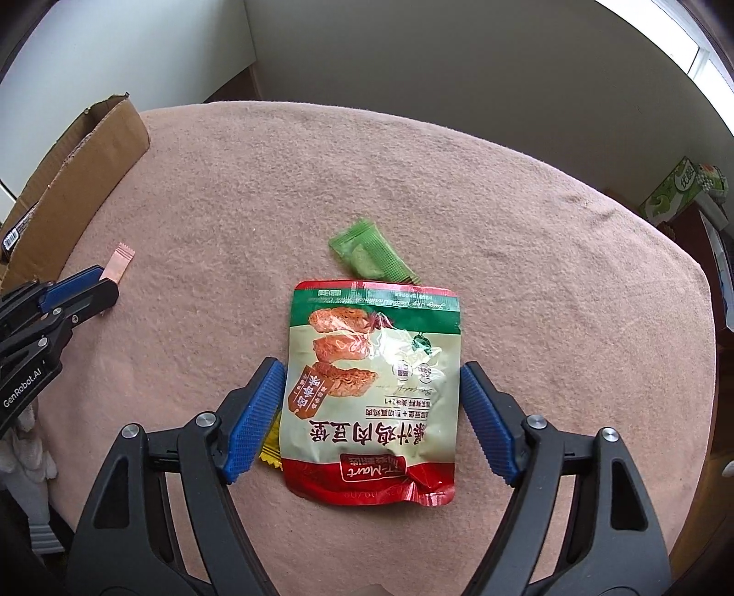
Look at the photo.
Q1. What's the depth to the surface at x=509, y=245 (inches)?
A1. 5.6

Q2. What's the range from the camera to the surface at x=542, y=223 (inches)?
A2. 5.9

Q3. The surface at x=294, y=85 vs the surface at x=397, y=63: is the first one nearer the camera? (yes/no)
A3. No

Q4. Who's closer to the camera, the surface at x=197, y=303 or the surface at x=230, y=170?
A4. surface at x=197, y=303

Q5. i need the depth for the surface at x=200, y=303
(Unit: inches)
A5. 5.1

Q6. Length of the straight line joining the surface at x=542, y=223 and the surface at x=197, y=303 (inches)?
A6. 8.1

